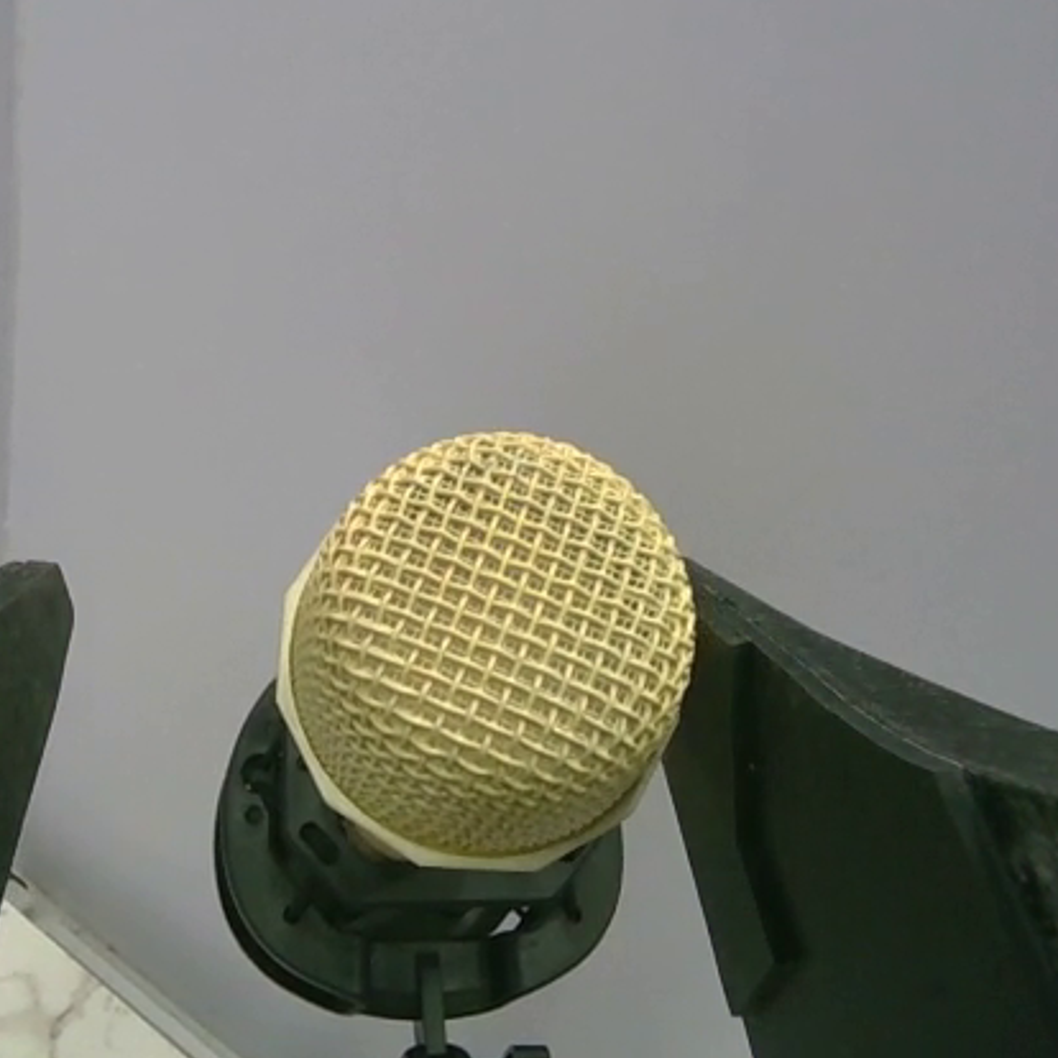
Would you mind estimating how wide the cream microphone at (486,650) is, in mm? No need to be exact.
44 millimeters
